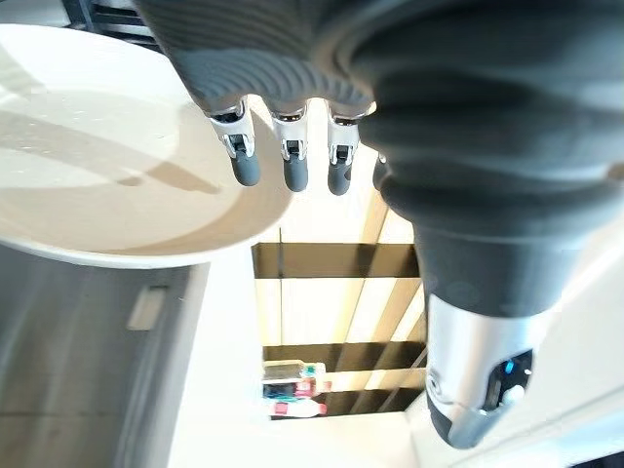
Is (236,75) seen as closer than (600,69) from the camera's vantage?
No

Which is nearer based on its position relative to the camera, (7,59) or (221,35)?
(221,35)

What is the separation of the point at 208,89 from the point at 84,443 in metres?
0.25

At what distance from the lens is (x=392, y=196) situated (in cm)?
6.9

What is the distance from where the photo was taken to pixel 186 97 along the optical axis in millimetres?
241

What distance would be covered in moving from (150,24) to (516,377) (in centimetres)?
11.5

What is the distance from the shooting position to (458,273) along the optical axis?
0.217ft

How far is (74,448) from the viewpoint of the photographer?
0.676 feet

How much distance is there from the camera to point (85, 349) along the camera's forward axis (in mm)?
255

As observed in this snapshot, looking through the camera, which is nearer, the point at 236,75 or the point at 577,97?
the point at 577,97

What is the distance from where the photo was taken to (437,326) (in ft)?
0.25

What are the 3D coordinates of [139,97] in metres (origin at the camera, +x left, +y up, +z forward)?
(0.139, 0.120, 0.237)

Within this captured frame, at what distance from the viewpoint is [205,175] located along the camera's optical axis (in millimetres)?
215

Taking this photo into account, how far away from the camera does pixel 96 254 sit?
11.8cm

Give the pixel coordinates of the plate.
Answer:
(107, 166)

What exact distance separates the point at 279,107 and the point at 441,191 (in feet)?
0.19

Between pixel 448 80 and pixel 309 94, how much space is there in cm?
4.2

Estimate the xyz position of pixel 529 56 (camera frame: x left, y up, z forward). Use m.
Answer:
(-0.031, 0.029, 0.045)
